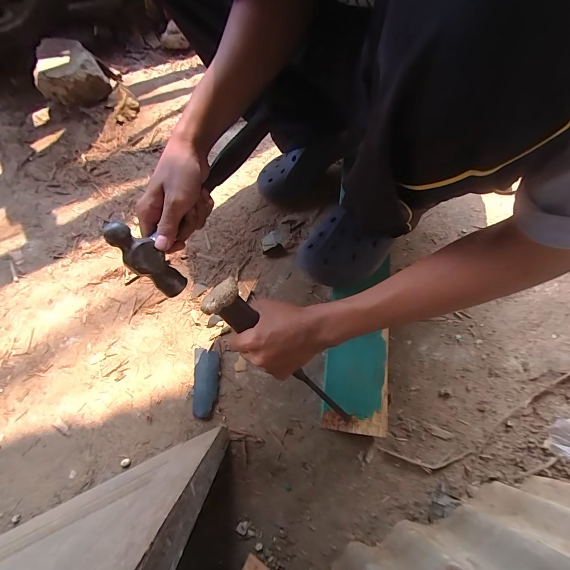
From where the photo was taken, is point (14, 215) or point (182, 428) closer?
point (182, 428)

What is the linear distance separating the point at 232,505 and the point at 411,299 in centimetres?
39.1

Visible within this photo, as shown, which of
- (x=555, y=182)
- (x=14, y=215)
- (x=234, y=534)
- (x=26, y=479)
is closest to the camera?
(x=555, y=182)

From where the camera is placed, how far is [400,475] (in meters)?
0.464

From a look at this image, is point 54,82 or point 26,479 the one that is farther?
point 54,82

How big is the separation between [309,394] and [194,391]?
19.3cm

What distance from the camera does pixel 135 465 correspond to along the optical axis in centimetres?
47.4

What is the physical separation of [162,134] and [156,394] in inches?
22.36

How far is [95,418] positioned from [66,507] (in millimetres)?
120

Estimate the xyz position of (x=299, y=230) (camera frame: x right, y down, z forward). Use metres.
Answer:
(0.030, -0.111, 0.616)

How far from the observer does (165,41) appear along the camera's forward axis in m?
0.772

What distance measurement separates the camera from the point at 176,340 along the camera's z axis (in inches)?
21.44

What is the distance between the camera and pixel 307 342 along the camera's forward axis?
0.345m

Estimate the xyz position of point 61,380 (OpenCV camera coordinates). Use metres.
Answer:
(-0.388, 0.165, 0.528)

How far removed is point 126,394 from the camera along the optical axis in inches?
20.33

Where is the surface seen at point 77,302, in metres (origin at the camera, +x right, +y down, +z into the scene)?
(-0.399, 0.033, 0.584)

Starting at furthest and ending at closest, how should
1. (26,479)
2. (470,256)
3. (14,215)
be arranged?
(14,215), (26,479), (470,256)

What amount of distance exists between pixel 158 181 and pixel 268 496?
0.455 m

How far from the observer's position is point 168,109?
0.723m

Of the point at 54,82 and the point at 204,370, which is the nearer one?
the point at 204,370

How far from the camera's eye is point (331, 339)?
0.348 m

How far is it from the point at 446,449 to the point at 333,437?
177 mm

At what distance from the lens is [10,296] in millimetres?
591
